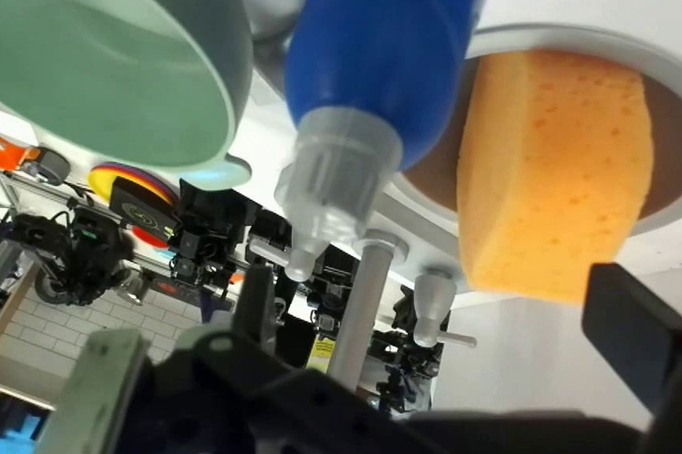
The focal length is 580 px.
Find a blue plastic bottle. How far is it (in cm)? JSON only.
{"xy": [387, 23], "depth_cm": 12.4}
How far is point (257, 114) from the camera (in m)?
0.320
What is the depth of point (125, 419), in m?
0.095
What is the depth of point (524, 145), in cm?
22.7
